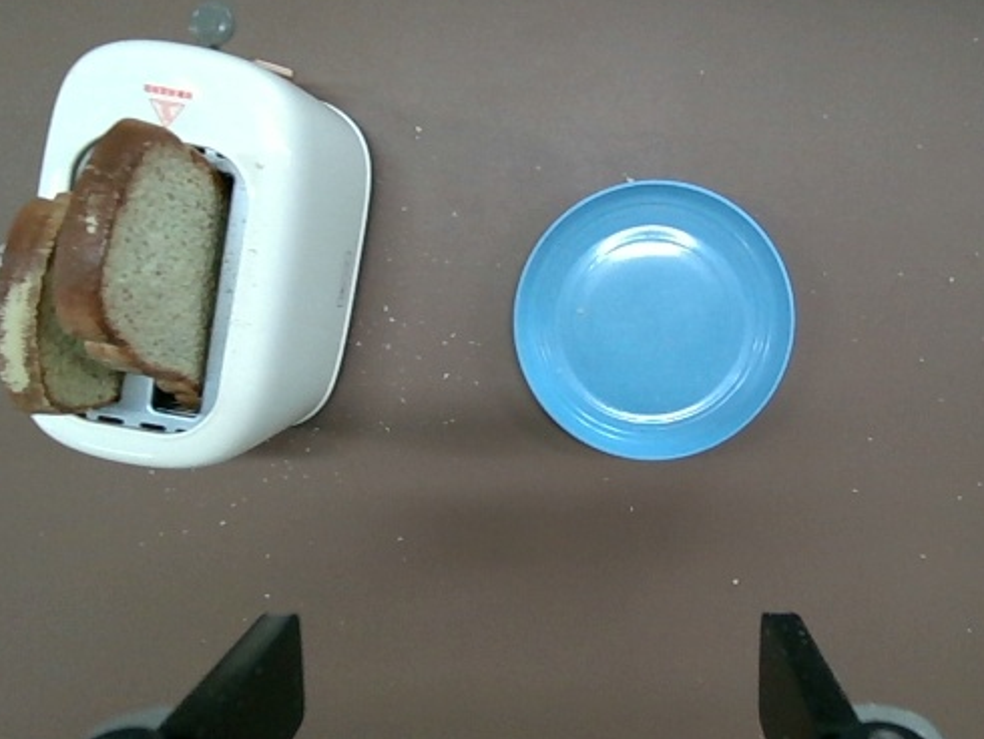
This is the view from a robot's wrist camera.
Taken left-right from the claw, the toaster is located 0.14 m to the left.
The blue plate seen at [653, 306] sits 0.41 m from the gripper's fingertips.
The side offset from the fingertips to the slice seen at [51, 376] works out to 0.23 m to the left.
In camera coordinates, the toaster has a depth of 0.40 m.
To bring the jaws onto the toaster vertically in the wrist view, the gripper should travel 0.13 m up.
In the wrist camera image, the vertical offset of the slice seen at [51, 376] from the gripper's pointing line is 0.03 m up.
